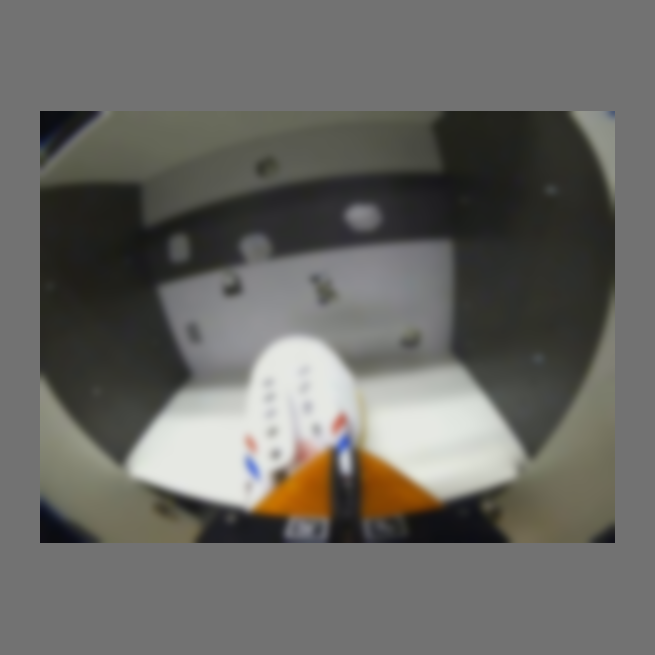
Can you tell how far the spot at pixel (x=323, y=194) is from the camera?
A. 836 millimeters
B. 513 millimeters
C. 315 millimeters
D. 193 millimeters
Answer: C.
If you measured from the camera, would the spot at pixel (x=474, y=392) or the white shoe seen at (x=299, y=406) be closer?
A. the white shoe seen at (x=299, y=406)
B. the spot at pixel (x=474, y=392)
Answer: A.
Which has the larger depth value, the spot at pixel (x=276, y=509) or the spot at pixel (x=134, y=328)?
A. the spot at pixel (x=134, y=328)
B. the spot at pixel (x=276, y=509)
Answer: A.
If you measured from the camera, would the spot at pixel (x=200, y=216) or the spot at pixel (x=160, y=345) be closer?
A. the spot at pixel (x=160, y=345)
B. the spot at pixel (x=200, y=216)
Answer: B.
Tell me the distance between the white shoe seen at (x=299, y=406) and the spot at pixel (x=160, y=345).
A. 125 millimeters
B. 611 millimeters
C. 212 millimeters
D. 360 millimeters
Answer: D.
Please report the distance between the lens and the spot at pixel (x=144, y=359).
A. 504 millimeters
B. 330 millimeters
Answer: B.
